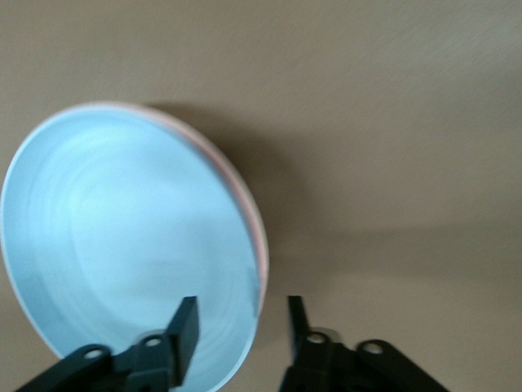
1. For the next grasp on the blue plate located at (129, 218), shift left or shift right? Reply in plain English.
The side of the gripper that the blue plate is on is the left.
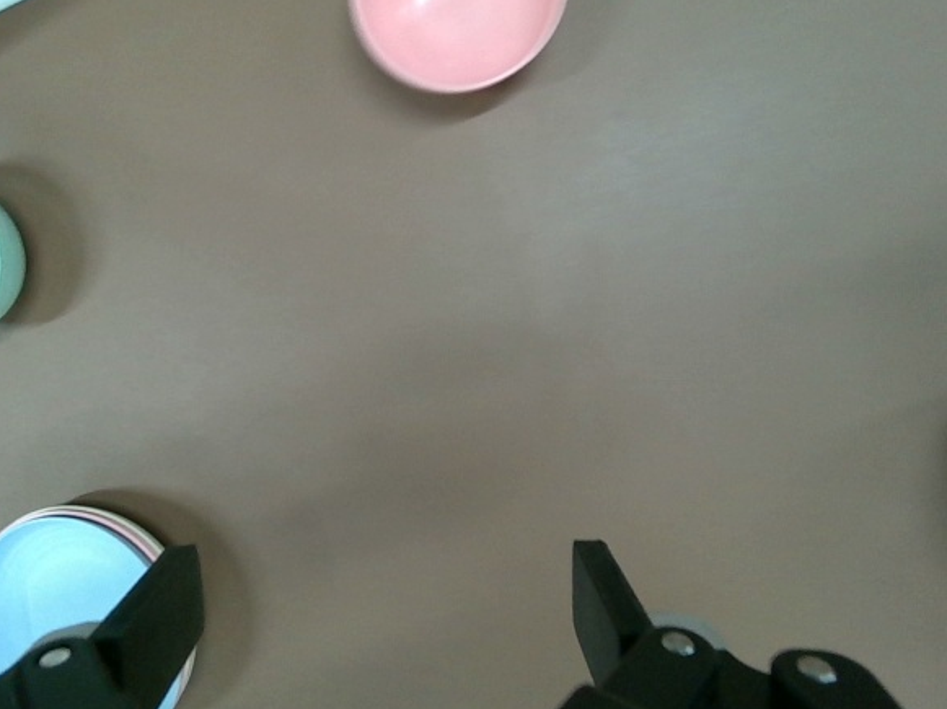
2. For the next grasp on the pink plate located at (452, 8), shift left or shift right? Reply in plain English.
The side of the gripper that the pink plate located at (452, 8) is on is the right.
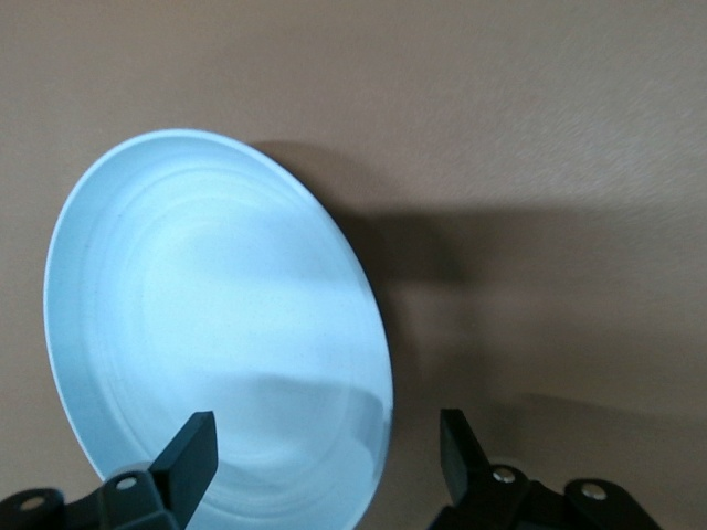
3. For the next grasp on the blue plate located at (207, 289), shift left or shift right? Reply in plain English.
The side of the gripper that the blue plate is on is the left.
